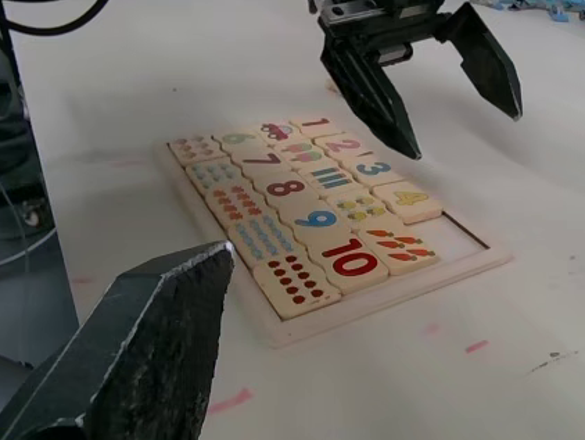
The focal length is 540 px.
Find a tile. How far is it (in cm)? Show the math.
Pixel: (293, 283)
Edge pixels: (265, 295), (323, 274)
Apparent size = √((323 - 265)² + (295 - 274)²) = 62 px
True size ≈ 2.8 cm
Distance from the camera = focal length · true size / apparent size = 540 · 2.8 / 62 = 24.4 cm
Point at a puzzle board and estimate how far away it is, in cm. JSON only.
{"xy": [338, 240], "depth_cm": 26.6}
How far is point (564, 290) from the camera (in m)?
0.250
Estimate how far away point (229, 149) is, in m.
0.344
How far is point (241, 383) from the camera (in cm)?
19.6
